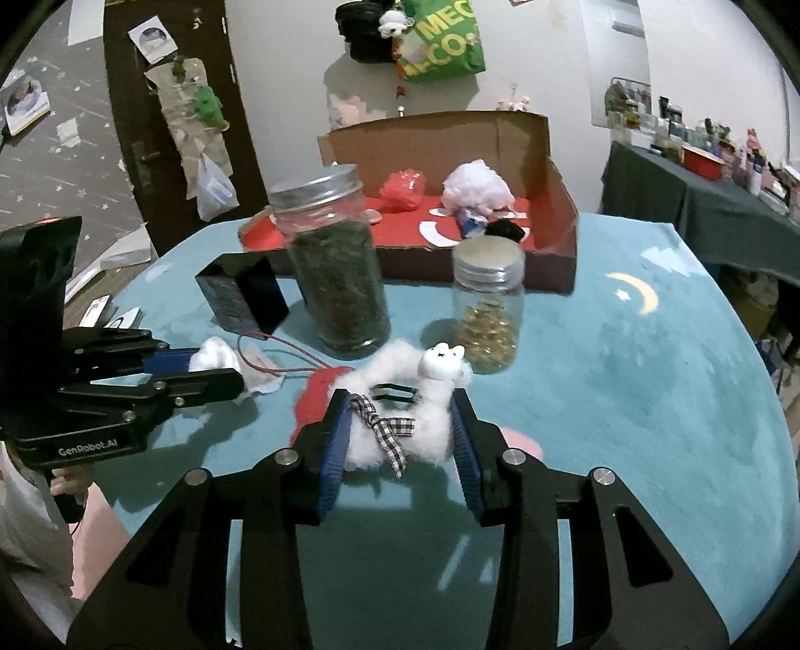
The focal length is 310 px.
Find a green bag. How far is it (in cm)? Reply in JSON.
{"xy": [443, 59], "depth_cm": 77.9}
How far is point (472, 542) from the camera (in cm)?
10.9
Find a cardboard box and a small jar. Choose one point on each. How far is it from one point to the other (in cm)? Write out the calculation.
Cardboard box: pixel (434, 143), depth ≈ 40.5 cm
Small jar: pixel (487, 265), depth ≈ 14.5 cm
Gap across the image ≈ 23.6 cm
Depth gap = 40.5 - 14.5 = 26.0 cm
Distance = √(gap across the image² + depth gap²) = √(23.6² + 26.0²) = 35.1 cm
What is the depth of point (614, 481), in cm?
5.6
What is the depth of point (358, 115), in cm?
112.6
